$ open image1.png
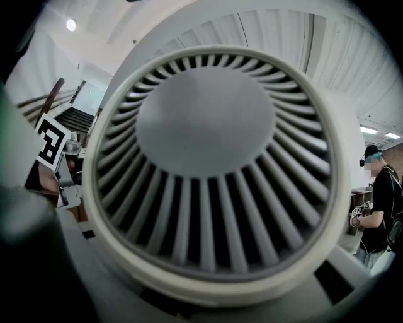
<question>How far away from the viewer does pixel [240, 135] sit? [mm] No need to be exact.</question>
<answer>89</answer>
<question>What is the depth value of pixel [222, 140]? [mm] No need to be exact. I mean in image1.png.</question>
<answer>90</answer>
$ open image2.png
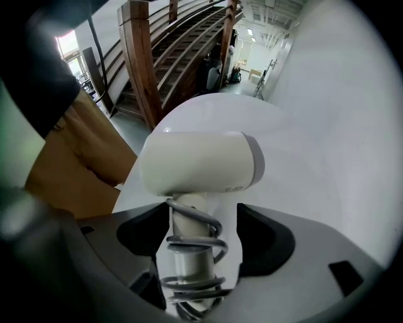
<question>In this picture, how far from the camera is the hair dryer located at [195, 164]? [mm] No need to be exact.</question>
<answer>78</answer>
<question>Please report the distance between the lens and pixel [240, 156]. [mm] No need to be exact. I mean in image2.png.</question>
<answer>80</answer>
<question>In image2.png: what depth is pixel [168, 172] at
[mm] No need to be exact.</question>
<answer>77</answer>
